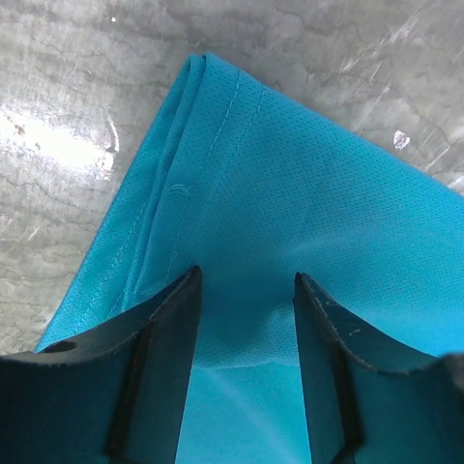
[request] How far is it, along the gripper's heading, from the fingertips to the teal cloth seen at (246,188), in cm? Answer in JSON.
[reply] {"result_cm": 1.8}
